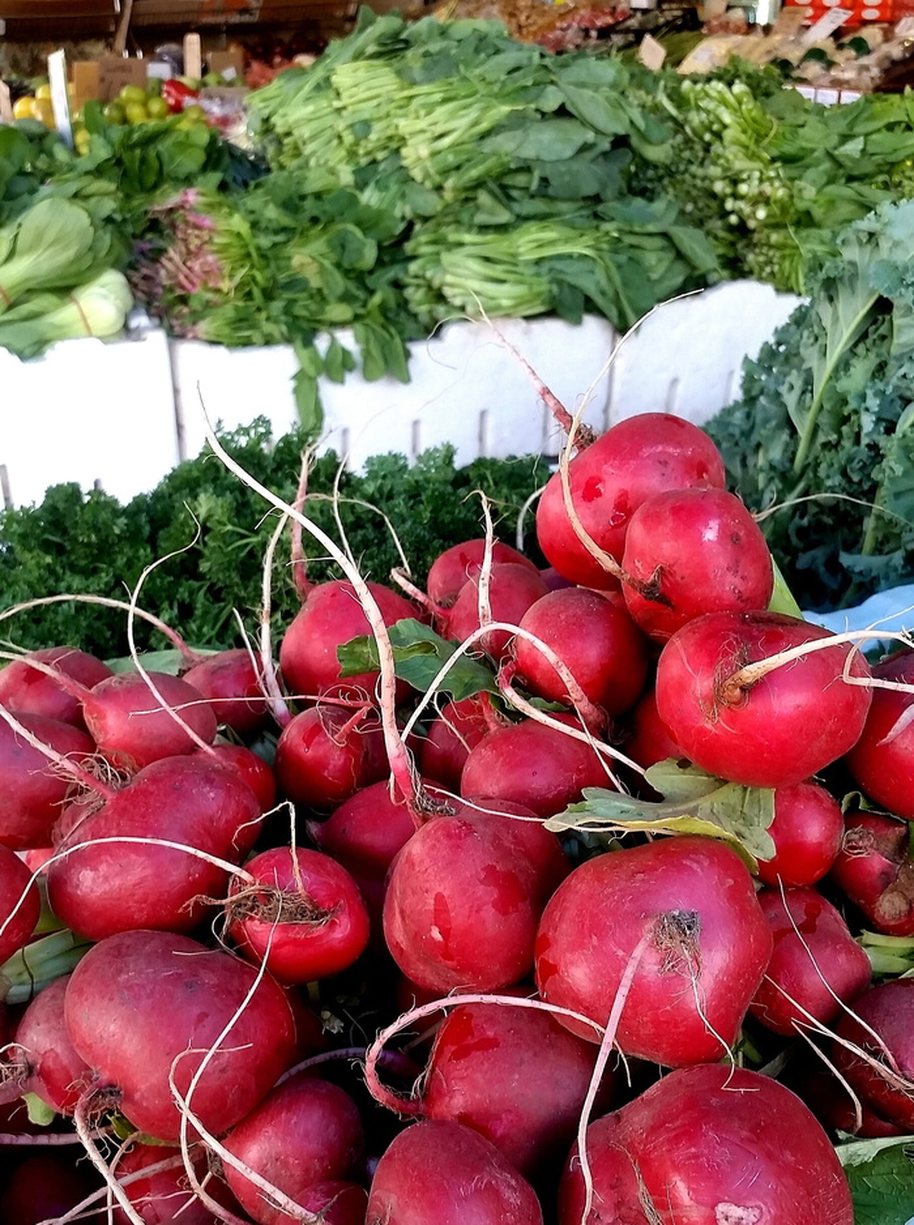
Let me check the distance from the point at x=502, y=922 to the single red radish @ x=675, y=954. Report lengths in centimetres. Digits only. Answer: 4.0
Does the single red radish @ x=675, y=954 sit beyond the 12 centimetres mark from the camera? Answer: yep
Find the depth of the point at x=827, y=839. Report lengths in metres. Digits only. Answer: 0.303
